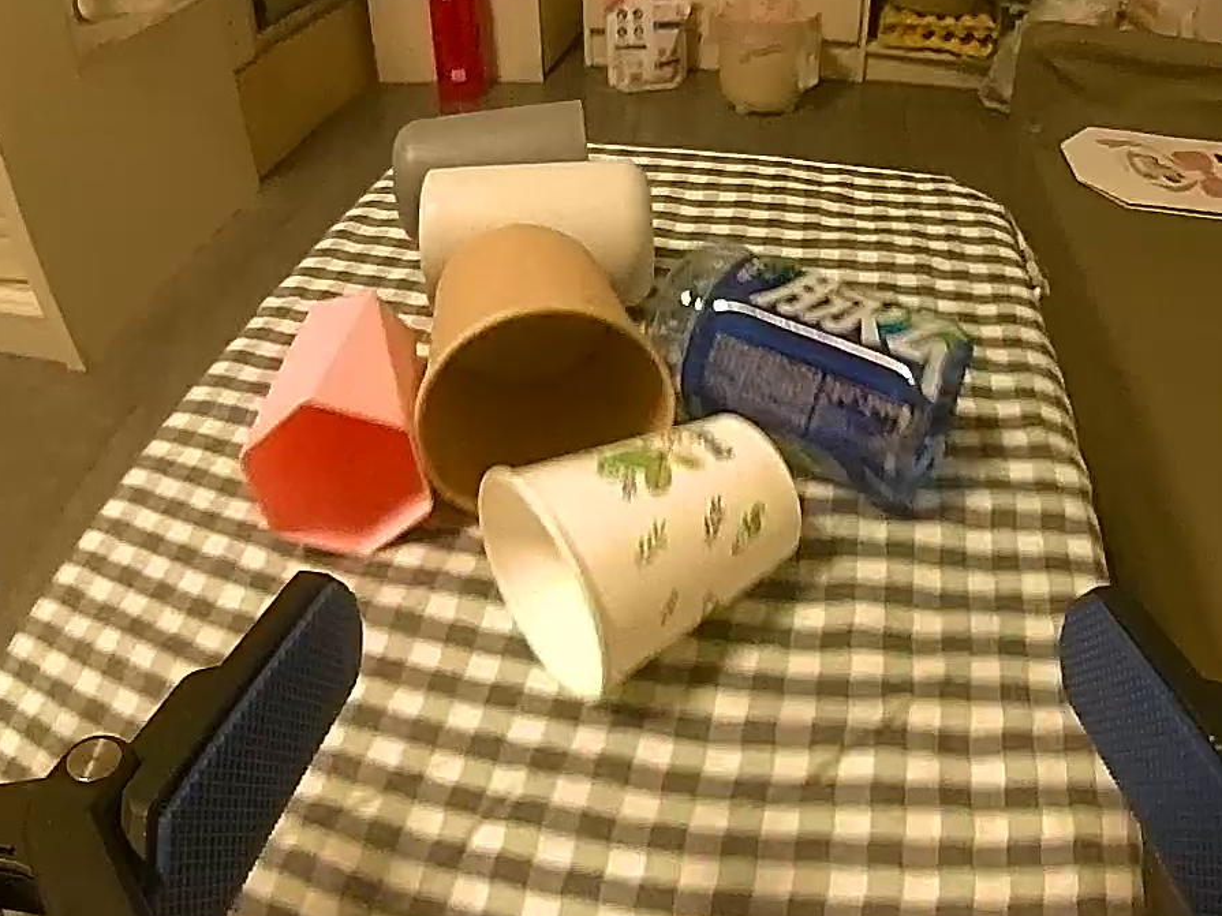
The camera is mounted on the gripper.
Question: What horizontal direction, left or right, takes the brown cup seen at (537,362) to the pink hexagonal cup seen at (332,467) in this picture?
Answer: Left.

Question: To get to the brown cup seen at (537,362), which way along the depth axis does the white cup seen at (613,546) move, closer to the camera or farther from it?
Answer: Farther.

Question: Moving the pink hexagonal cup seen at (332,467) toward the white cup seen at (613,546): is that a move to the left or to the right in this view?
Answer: Right.

